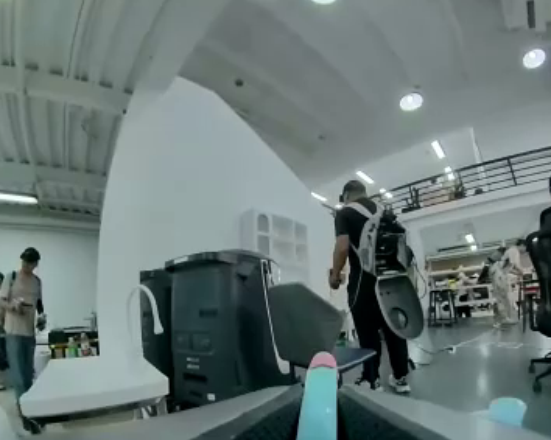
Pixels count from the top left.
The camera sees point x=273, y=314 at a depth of 3.7 ft.
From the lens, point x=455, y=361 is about 5.0 ft away.
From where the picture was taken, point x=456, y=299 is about 12.2 ft away.
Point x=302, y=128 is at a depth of 22.3 ft.
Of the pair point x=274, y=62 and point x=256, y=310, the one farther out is point x=274, y=62.
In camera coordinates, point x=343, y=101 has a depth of 19.0 ft.
